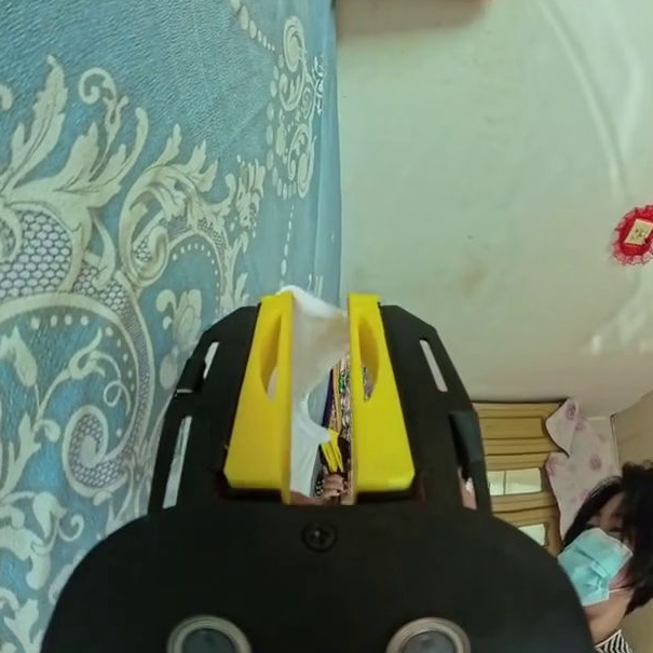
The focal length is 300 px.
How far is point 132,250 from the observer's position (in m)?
0.135

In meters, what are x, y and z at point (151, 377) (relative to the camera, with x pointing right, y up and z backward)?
(-0.105, -0.032, -0.164)

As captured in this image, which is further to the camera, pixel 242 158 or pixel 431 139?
pixel 431 139

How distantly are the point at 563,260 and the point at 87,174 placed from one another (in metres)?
1.470

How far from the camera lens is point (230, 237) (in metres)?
0.253

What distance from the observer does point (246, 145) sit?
249mm

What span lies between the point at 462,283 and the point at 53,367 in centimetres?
137.0

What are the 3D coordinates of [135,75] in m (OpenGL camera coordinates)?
(-0.096, 0.124, -0.100)

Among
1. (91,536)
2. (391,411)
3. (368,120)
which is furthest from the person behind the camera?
(368,120)

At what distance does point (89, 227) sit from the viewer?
10.3cm

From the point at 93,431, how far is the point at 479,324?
164.5 cm

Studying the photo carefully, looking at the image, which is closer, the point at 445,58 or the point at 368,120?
the point at 445,58

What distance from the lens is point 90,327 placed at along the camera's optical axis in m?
0.113

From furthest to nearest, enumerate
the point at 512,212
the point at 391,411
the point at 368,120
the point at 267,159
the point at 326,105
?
1. the point at 512,212
2. the point at 368,120
3. the point at 326,105
4. the point at 267,159
5. the point at 391,411

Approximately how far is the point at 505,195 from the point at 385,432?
1.096 metres

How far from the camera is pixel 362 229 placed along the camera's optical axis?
108.0cm

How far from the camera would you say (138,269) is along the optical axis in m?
0.142

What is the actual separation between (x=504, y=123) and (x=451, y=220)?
39.1 cm

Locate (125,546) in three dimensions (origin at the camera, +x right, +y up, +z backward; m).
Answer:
(-0.039, -0.045, -0.043)

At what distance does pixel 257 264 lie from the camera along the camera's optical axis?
0.331 meters

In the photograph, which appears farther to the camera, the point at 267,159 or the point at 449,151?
the point at 449,151

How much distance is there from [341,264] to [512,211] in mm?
697

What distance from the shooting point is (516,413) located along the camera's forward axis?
2.167m
